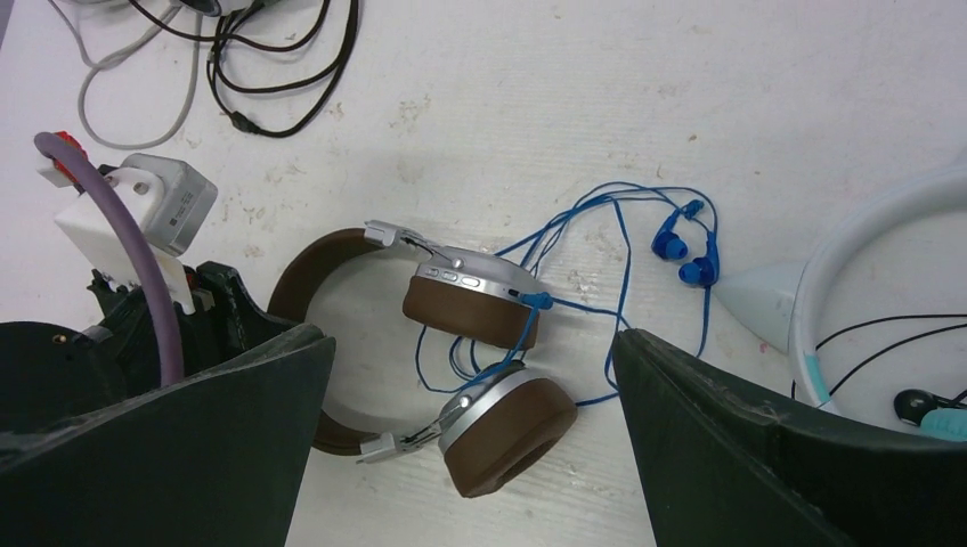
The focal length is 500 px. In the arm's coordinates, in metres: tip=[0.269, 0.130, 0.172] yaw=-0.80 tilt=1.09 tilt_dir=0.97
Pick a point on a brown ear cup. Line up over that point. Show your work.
Brown ear cup: at (512, 435)
Going straight down, the gripper lands at: (571, 347)
Error right in the image ≈ -0.018 m
Error up in the image ≈ -0.044 m
Image right, in the arm's axes = (cos(yaw), sin(yaw)) = (cos(-0.80), sin(-0.80)) = (0.697, -0.717)
Image up, in the arm's axes = (-sin(yaw), cos(yaw)) = (0.717, 0.697)
Move = error right * image right + error up * image up = -0.018 * (0.697, -0.717) + (-0.044) * (0.717, 0.697) = (-0.044, -0.018) m
Goal = tip + move = (0.269, 0.130) + (-0.044, -0.018) = (0.225, 0.112) m
Length of the move = sqrt((-0.044)^2 + (-0.018)^2) = 0.048 m
Lined up already (within 0.02 m)? 0.048 >= 0.02, so no
